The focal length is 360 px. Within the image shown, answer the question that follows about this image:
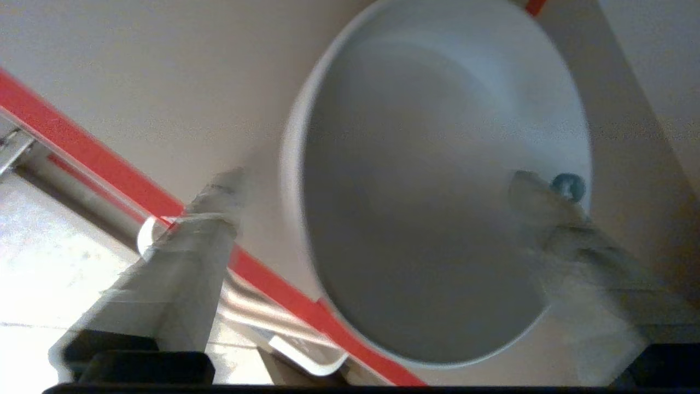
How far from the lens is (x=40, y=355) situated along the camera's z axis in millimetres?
512

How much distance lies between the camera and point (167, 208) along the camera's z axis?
0.128 meters

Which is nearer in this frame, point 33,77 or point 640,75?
point 33,77

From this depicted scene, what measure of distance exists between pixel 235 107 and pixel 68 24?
0.176 ft

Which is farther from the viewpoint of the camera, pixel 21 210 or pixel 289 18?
pixel 21 210

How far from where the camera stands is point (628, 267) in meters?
0.089

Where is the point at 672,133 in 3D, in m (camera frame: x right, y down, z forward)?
(0.245, -0.054, 0.266)

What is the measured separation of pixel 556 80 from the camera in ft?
0.428

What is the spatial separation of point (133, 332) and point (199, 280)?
0.83 inches

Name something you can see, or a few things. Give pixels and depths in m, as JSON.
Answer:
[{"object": "pale shelf", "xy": [164, 99], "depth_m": 0.121}, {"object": "red strip", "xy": [109, 169], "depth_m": 0.120}, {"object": "dish", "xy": [437, 191], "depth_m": 0.147}]

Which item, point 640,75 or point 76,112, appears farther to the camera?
point 640,75

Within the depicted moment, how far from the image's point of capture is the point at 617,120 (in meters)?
0.241

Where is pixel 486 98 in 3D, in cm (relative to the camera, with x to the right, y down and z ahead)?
(5.5, -4.3, 14.2)

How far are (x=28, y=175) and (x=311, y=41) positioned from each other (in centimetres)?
45.9

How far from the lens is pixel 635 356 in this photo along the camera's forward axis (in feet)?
0.242

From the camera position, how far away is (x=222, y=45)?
12.5 centimetres

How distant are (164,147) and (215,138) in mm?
17

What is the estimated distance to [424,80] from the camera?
0.138 m
